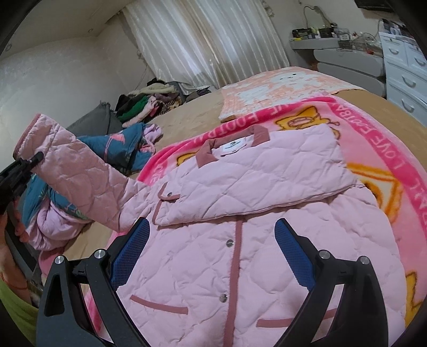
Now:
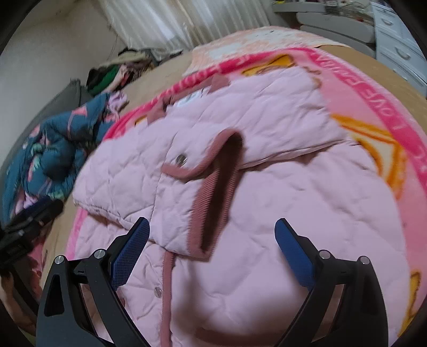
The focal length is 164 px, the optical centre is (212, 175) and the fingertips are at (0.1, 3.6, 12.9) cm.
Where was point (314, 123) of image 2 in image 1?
[336, 174]
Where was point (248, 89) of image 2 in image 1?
[288, 145]
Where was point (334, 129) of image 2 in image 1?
[349, 177]
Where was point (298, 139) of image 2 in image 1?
[325, 186]
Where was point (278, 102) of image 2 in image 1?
[311, 158]
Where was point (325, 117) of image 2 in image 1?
[343, 169]
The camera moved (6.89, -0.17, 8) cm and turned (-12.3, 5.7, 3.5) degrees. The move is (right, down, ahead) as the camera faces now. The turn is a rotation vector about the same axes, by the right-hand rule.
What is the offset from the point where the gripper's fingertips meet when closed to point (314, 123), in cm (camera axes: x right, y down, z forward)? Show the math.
Match in image 1: (336, 174)
Lens distortion: too large to triangulate
Depth by eye ≈ 16.8 cm
Right of the camera ≈ 12.7 cm
Down from the camera ≈ -6.4 cm
Offset = (right, down, depth) − fingertips = (12.7, -6.4, 16.8) − (0.1, 3.6, 12.9) = (12.6, -10.0, 3.9) cm
Would the fingertips close on that exact spot? no
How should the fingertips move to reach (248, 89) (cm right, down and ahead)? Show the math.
Match in image 1: (288, 145)
Lens distortion: too large to triangulate
Depth by eye ≈ 24.7 cm
Right of the camera ≈ 6.2 cm
Down from the camera ≈ -14.7 cm
Offset = (right, down, depth) − fingertips = (6.2, -14.7, 24.7) − (0.1, 3.6, 12.9) = (6.1, -18.3, 11.8) cm
Would the fingertips close on that exact spot? no
